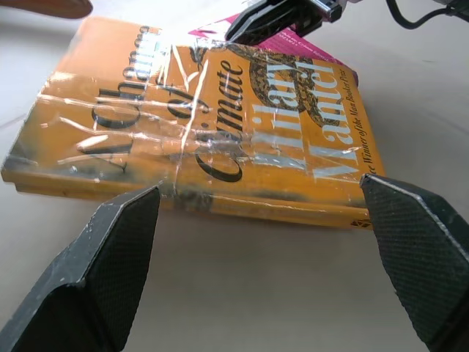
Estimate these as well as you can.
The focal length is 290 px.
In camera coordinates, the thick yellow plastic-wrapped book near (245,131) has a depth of 18.6 centimeters.
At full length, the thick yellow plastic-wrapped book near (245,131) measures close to 21.6 centimeters.
